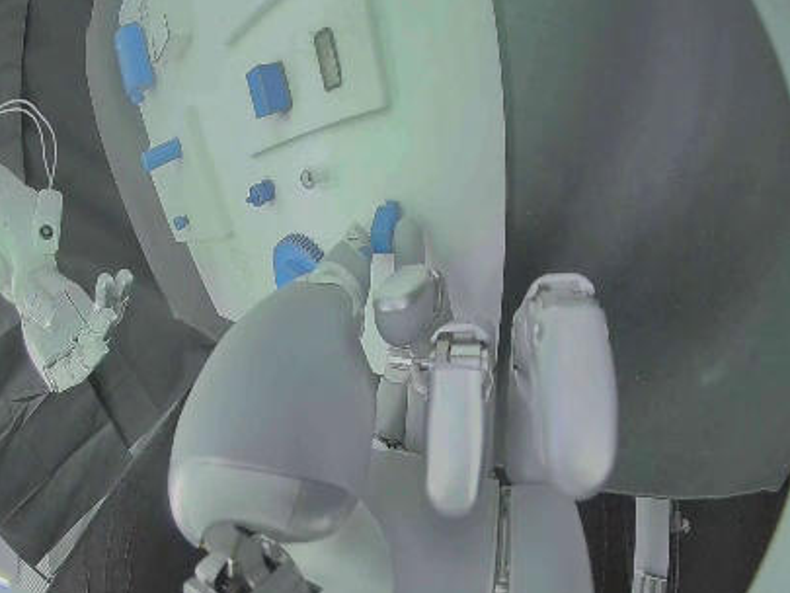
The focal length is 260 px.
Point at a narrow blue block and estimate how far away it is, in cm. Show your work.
Position in the image: (268, 86)
Edges: (262, 64), (274, 112)
Size in the image = √((274 - 262)² + (112 - 64)²) = 49 px
True size ≈ 2.3 cm
Depth = focal length · true size / size in the image = 260 · 2.3 / 49 = 12.2 cm
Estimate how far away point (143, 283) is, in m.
0.894
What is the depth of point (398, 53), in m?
0.099
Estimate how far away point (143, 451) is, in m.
0.813
